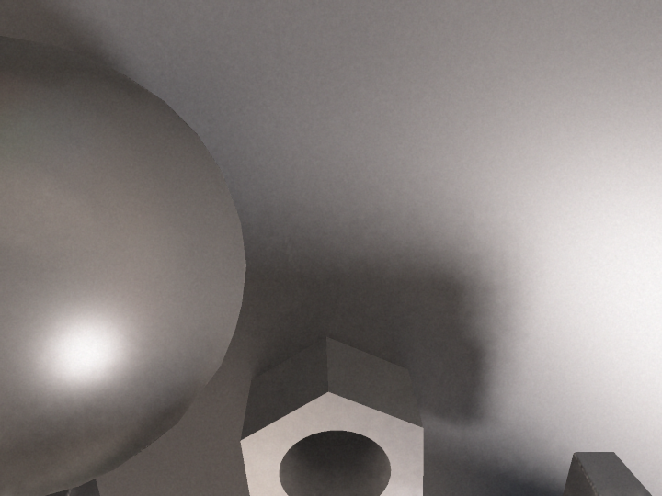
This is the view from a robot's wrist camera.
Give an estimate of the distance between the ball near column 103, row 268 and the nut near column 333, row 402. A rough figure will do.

2 in

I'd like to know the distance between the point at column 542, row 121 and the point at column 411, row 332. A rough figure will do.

2 in

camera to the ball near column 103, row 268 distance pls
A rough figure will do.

2 in

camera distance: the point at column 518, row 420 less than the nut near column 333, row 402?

no

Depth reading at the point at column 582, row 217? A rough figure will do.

4 in

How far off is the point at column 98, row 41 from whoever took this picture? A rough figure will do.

3 in

